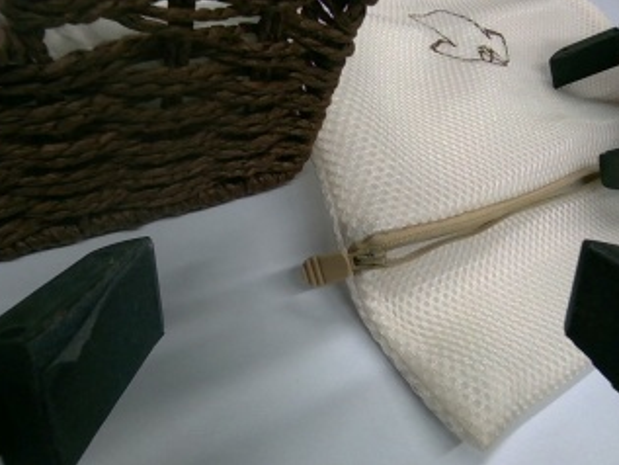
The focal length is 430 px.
**Question:** Is it the case that point (594, 155) lies farther from the camera than point (51, 172)?
**Answer:** Yes

**Question:** Is it the case that point (139, 323) lies farther from the camera than point (256, 127)?
**Answer:** No

**Question:** Is it the case that point (79, 401) lies farther from the camera than point (125, 208)?
**Answer:** No

**Question:** Point (55, 30) — depth? Answer in millimeters.
**Answer:** About 85 millimeters.

